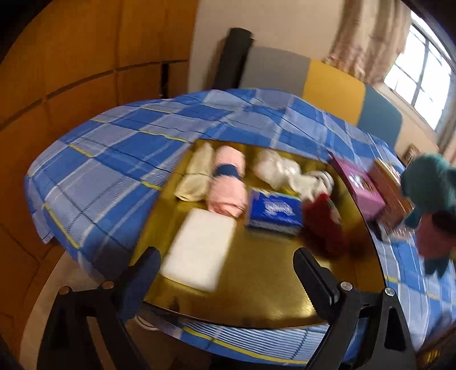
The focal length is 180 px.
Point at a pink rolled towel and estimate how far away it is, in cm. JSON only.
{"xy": [228, 182], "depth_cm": 23.6}
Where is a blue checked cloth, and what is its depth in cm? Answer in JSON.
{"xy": [114, 159], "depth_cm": 31.5}
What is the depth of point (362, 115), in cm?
74.7
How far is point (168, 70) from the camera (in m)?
0.879
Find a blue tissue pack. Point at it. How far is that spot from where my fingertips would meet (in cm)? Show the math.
Where the fingertips would meet: at (226, 244), depth ≈ 13.1 cm
Blue tissue pack: at (275, 211), depth ≈ 22.0 cm
Ahead = object depth − fingertip depth = 22.0 − 13.1 = 8.9 cm
Right of the fingertips ≈ 6.3 cm
Down from the fingertips ≈ -1.8 cm
Straight-line distance = √(ahead² + right² + down²) = √(8.9² + 6.3² + (-1.8)²) = 11.1 cm
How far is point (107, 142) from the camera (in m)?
0.363
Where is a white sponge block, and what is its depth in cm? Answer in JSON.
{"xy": [199, 241], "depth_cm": 19.3}
